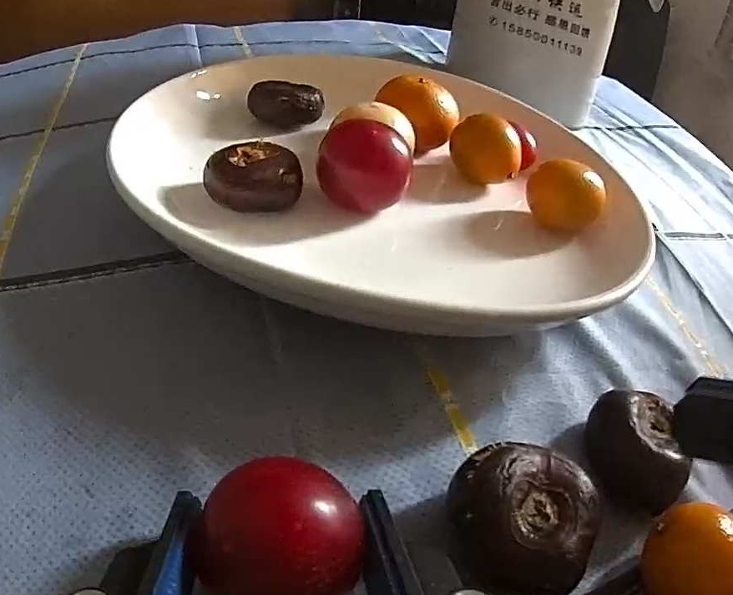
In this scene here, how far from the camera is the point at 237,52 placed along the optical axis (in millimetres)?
424

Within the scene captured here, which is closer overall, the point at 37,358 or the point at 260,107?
the point at 37,358

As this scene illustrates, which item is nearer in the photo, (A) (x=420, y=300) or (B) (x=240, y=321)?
(A) (x=420, y=300)

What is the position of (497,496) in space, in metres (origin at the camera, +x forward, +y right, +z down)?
(0.119, 0.034, 0.048)

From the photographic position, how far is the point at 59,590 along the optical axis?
96 millimetres

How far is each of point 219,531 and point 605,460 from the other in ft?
0.394

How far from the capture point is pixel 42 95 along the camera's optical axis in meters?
0.326

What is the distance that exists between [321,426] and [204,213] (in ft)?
0.349

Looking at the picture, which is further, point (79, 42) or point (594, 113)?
point (79, 42)

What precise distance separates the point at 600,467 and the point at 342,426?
85mm

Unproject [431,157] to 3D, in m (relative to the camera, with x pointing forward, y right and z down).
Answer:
(0.283, 0.038, -0.080)

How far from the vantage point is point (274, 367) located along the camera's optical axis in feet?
0.533

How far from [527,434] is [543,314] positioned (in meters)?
0.041

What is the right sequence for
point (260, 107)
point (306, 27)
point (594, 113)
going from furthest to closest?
point (306, 27), point (594, 113), point (260, 107)

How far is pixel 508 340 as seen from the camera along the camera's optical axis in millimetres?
191

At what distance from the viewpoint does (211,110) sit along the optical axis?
271 millimetres

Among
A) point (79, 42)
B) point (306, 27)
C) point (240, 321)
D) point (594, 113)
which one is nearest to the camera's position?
point (240, 321)

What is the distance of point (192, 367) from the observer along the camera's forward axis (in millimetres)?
157

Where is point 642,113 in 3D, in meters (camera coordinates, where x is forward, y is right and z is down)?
(0.494, 0.316, -0.216)

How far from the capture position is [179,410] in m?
0.144

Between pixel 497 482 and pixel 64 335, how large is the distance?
14.7 centimetres

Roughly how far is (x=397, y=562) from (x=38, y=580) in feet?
0.303

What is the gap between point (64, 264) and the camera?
0.183 metres
